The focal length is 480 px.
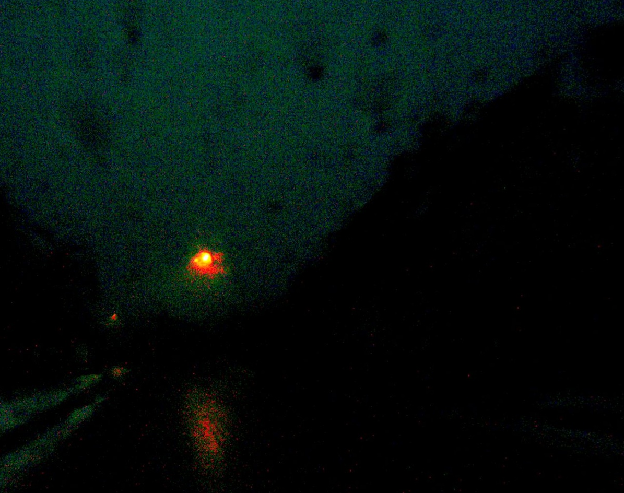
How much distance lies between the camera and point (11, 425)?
772 centimetres

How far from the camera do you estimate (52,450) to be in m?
6.14

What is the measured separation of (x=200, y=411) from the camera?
11452mm

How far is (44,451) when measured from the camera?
236 inches

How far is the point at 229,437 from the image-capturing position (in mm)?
8088

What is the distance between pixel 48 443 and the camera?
21.6 ft
